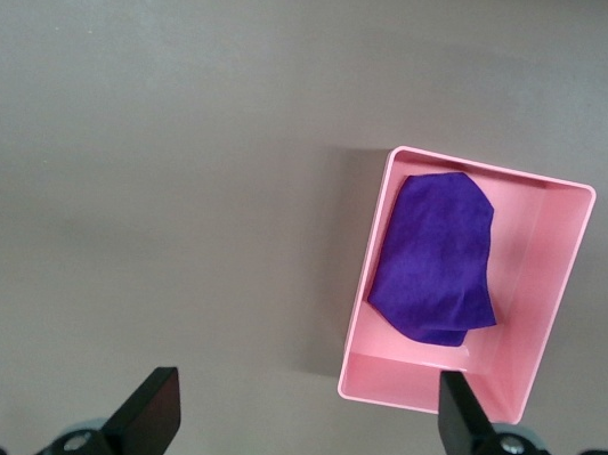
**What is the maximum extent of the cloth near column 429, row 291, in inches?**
about 9.4 inches

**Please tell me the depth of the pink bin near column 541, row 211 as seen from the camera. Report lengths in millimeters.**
about 598 millimeters

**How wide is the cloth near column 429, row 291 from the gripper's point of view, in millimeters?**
about 148 millimeters

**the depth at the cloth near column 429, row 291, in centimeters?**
about 60.7 centimeters

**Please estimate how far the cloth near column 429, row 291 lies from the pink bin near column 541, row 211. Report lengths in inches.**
about 7.3 inches

